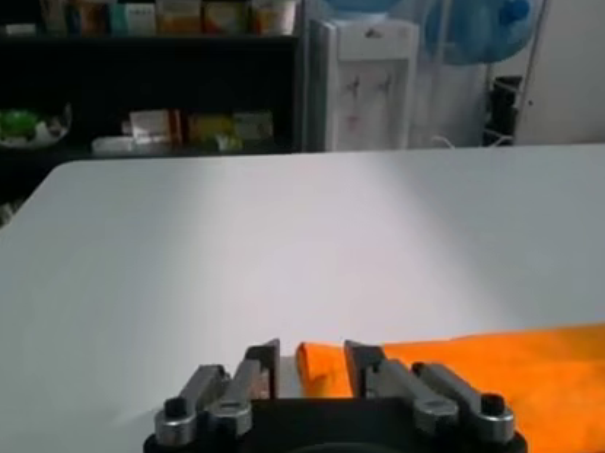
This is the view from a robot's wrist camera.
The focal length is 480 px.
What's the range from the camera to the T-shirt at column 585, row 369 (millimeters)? 285 millimeters.
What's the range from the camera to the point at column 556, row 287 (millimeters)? 393 millimeters.
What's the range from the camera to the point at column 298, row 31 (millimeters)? 1576 millimeters.
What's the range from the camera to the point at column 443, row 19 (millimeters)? 1606 millimeters.
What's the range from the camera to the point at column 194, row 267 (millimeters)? 416 millimeters.
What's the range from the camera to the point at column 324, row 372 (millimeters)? 288 millimeters.
